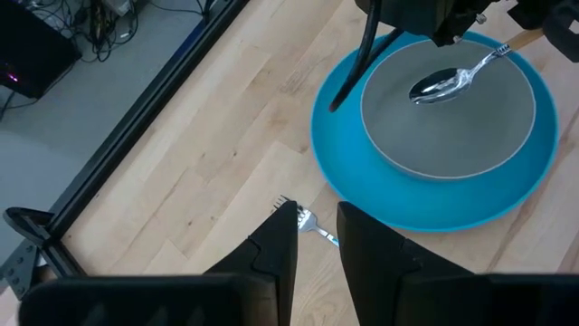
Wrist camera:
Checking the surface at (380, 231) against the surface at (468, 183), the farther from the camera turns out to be the surface at (468, 183).
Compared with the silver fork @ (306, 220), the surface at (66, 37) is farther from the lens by 1774 mm.
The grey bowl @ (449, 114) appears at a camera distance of 336 mm.
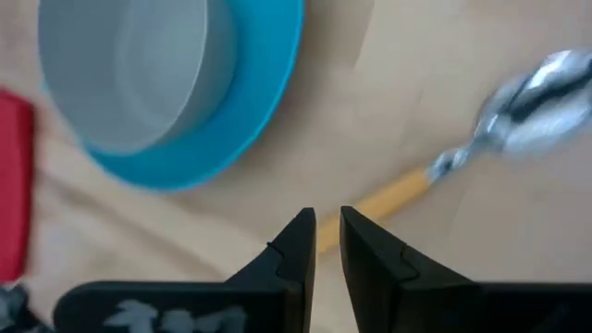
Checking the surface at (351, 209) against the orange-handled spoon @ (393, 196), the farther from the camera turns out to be the orange-handled spoon @ (393, 196).
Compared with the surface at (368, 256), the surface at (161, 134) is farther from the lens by 111 mm.
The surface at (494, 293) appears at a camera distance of 34 mm.
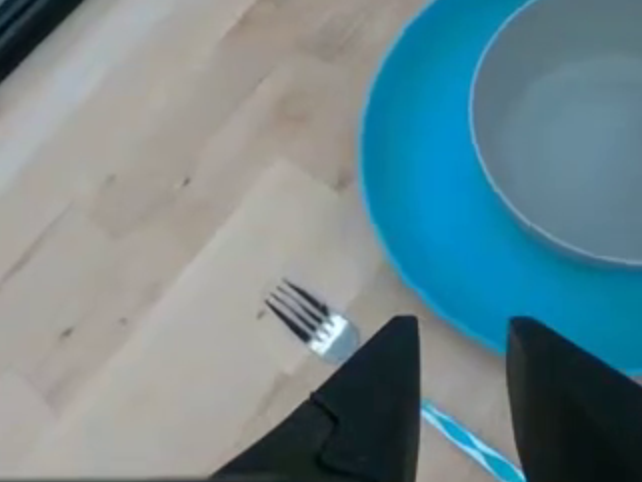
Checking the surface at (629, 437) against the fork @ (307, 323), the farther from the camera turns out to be the fork @ (307, 323).
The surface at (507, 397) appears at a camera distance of 320 mm.
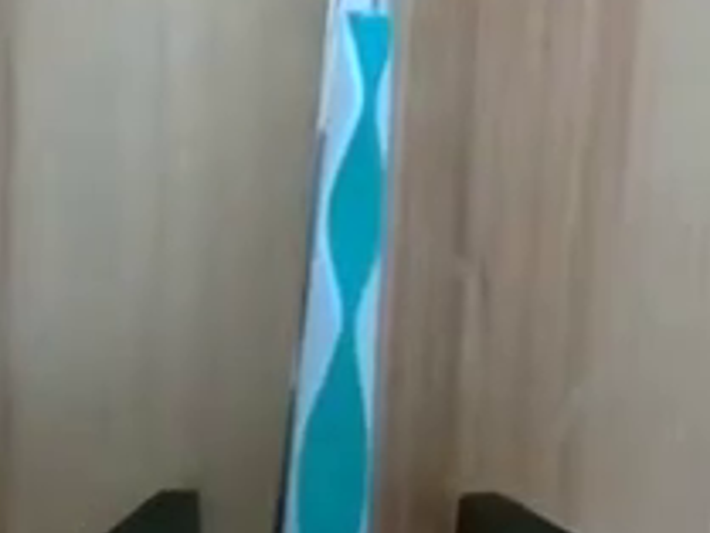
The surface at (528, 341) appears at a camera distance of 106 mm.
